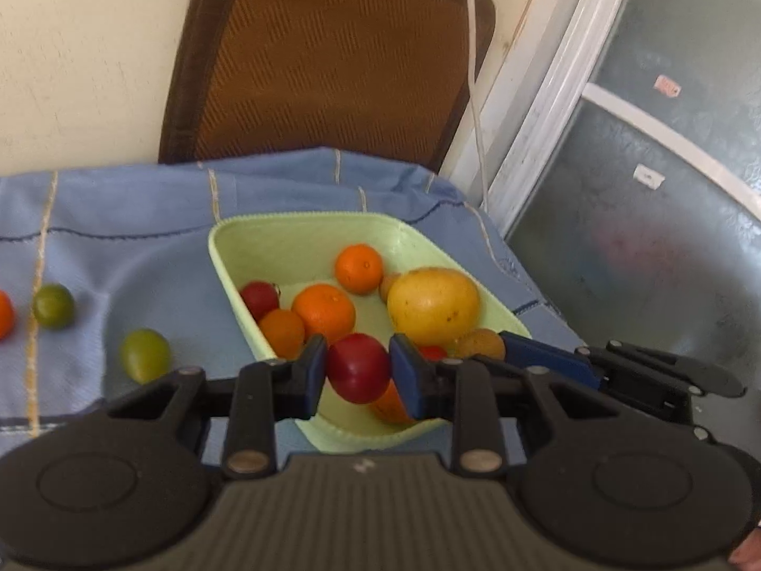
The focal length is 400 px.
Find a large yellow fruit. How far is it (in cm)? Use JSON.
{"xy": [434, 305], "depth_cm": 23.7}
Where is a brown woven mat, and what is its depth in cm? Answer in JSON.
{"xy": [332, 42], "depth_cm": 35.5}
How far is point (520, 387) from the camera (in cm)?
9.5
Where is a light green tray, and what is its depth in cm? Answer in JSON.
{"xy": [269, 232], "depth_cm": 26.4}
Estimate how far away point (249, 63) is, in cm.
32.6
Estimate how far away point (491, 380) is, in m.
0.095
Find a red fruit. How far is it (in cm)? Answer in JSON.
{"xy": [358, 367], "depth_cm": 13.8}
